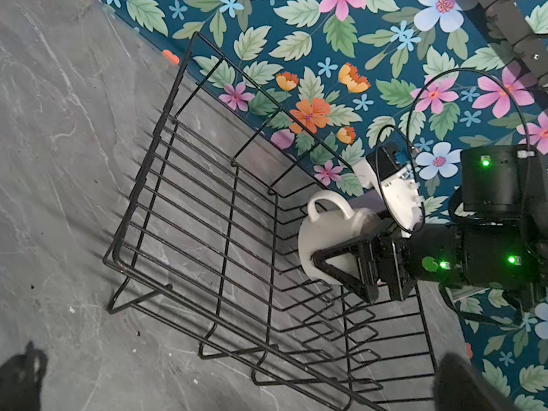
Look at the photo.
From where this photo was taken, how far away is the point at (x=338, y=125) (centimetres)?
Around 75.1 centimetres.
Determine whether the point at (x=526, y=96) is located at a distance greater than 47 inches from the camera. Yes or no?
No.
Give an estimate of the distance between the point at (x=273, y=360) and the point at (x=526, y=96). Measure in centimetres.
Around 57.8 centimetres.
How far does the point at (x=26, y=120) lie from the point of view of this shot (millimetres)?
Around 399 millimetres.
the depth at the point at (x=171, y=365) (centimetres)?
Around 41.5 centimetres.
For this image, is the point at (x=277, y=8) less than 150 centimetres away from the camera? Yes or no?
Yes.
